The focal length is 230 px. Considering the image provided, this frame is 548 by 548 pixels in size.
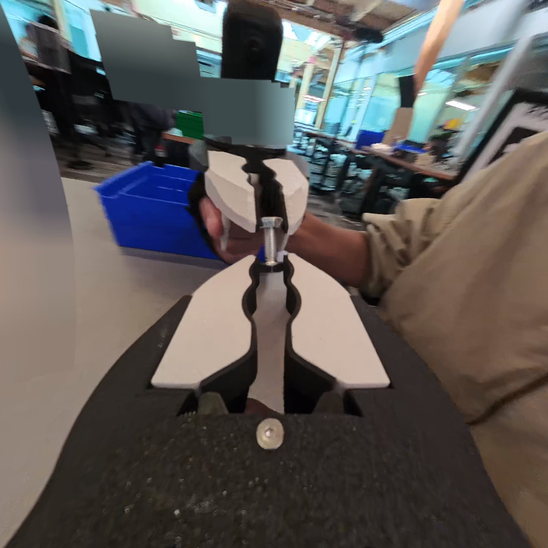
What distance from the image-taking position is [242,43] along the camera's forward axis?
16.4 centimetres

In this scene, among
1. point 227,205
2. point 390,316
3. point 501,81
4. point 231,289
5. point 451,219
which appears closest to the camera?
point 231,289

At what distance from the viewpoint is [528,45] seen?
118.60 inches

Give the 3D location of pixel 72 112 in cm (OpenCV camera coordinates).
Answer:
(-229.5, -184.6, 262.0)

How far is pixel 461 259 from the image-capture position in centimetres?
30.4

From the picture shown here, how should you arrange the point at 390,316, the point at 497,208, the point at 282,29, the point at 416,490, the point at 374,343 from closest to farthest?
the point at 416,490 → the point at 374,343 → the point at 282,29 → the point at 497,208 → the point at 390,316

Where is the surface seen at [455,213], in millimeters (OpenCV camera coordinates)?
(265, -89, 336)

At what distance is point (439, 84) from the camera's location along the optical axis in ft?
13.518

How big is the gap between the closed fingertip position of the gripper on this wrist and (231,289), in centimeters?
5.1

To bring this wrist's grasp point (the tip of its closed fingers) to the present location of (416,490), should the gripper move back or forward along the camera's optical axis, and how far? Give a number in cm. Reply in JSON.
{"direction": "back", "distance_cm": 10.2}

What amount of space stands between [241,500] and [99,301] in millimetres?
343

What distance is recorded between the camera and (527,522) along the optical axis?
191 millimetres

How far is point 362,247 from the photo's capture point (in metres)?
0.403

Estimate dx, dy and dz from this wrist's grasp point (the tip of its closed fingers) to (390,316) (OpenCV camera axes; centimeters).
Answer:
(19.7, 8.1, 24.4)

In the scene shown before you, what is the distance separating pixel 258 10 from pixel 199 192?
5.00 inches

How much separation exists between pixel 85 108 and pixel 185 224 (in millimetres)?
3717

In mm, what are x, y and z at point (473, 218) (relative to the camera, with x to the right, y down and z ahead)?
(265, -73, 305)

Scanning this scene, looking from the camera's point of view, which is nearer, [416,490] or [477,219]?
[416,490]

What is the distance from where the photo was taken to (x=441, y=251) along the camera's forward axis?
1.075 feet

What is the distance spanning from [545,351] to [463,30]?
5.812 metres

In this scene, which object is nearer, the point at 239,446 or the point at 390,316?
the point at 239,446

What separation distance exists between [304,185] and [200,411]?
137 mm

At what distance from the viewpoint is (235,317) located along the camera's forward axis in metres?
0.084

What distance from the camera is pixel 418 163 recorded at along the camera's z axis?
1.986 metres

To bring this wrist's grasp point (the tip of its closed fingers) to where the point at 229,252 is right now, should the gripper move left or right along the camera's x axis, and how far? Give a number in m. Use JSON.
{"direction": "left", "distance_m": 0.045}

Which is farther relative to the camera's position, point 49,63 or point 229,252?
point 49,63

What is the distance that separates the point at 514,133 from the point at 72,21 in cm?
806.9
